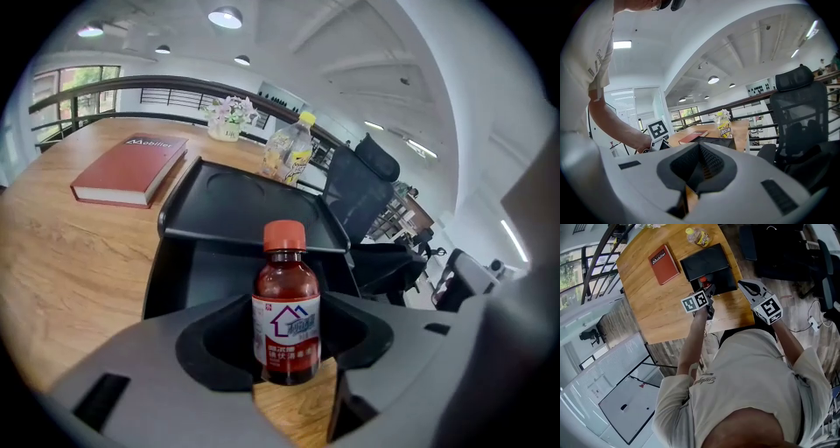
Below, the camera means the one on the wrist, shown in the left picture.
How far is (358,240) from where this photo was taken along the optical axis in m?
0.830

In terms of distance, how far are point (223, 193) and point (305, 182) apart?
999 mm

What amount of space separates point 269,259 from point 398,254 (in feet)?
1.527

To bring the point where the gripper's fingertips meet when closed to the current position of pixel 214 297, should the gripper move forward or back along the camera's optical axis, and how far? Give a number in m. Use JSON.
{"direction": "forward", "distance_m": 0.021}

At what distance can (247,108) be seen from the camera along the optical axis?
38.7cm

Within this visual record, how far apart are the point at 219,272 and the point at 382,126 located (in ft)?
21.189

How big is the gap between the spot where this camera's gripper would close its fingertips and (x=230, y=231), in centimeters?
8.2

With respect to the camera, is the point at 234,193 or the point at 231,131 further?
the point at 231,131

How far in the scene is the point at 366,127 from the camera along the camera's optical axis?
4.014m

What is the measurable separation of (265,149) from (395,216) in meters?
2.463

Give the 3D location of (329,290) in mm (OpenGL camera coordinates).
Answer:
(77, -106, -204)

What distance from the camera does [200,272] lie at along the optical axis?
0.458 feet

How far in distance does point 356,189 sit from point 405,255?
470mm

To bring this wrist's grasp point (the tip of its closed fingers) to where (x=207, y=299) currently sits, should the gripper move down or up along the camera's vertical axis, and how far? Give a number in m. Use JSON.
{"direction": "down", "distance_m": 0.028}

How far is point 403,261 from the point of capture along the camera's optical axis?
32.8cm

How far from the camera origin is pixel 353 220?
2.493 feet

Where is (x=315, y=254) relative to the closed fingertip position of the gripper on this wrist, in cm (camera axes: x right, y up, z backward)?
(3.6, 1.6, -6.8)

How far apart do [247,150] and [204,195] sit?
1.437 feet

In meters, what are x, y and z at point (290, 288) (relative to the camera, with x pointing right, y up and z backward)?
(0.004, -0.035, -0.071)

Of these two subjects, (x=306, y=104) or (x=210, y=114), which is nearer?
(x=210, y=114)

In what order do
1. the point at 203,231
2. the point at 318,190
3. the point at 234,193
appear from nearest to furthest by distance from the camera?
1. the point at 203,231
2. the point at 234,193
3. the point at 318,190

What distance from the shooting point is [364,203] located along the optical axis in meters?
0.723

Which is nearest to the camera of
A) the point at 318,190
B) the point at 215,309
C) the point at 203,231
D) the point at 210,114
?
the point at 215,309

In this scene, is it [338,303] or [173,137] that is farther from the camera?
[173,137]

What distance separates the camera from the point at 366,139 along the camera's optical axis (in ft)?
1.844

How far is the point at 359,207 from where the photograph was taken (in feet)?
2.390

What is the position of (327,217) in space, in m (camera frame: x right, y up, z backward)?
(0.081, 0.018, -0.234)
